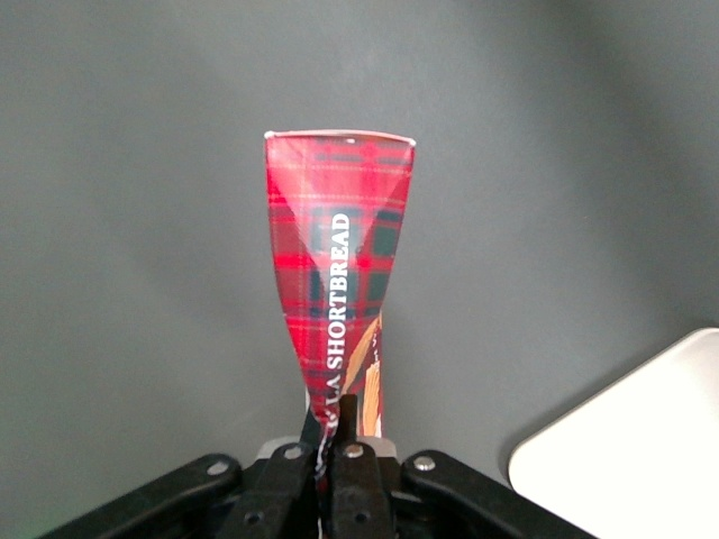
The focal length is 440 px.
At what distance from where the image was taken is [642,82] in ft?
1.333

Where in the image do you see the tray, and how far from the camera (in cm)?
(640, 449), 44.6 cm

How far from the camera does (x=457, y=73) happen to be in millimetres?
411

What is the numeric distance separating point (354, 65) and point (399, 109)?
2.34 inches

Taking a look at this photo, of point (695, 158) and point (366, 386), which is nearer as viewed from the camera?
point (366, 386)

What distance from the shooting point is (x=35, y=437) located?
1.551 ft

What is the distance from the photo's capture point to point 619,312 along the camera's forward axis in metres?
0.432

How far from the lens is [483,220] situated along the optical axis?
1.400ft

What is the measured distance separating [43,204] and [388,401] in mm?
407

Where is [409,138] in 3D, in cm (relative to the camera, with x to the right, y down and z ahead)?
(4.5, -13.2, 42.0)

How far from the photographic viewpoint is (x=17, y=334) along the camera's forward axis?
459 mm

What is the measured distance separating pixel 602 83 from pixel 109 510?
0.481 metres

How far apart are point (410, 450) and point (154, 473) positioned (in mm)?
280

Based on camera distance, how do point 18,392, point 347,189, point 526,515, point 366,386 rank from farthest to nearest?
point 18,392 > point 366,386 > point 347,189 > point 526,515

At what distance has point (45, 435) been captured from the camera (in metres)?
0.472

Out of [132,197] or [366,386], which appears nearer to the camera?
[366,386]

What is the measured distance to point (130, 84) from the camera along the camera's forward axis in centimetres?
42.4

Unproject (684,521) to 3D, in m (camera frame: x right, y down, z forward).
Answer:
(0.336, 0.257, 0.454)
